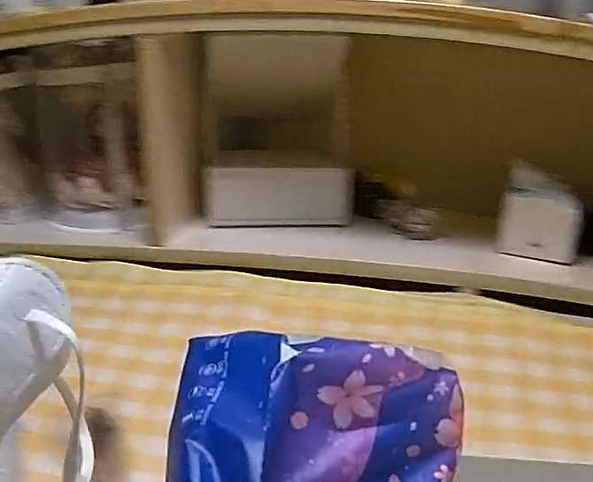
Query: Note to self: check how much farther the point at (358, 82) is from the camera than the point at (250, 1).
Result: Looks like 9.7 inches.
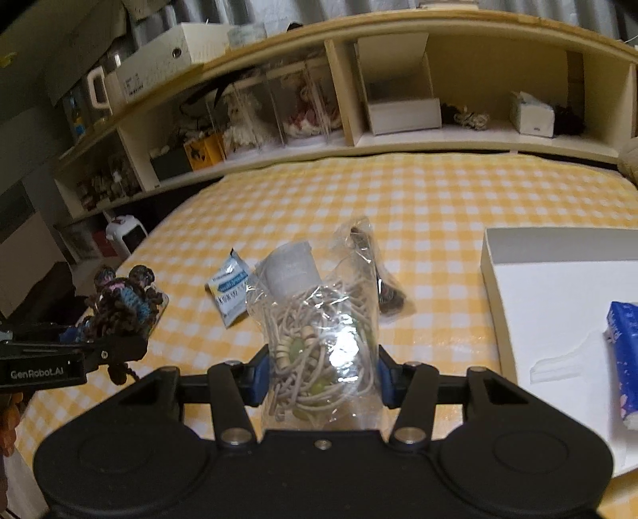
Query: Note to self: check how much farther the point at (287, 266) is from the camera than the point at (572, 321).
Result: Looks like 5.3 inches.
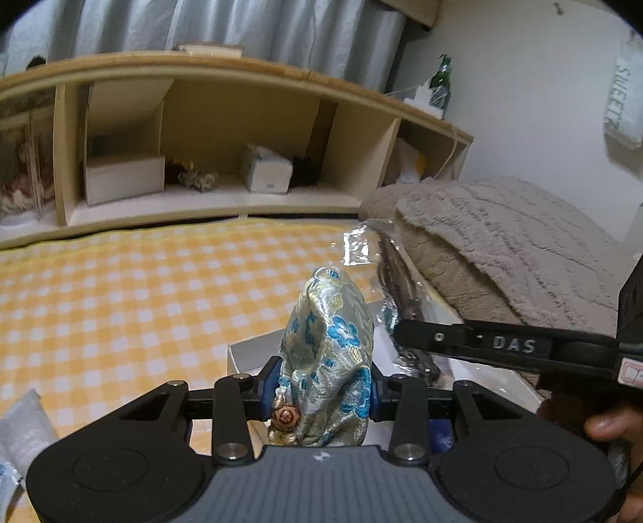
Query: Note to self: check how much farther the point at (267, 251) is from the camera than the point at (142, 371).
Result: Looks like 8.9 inches.
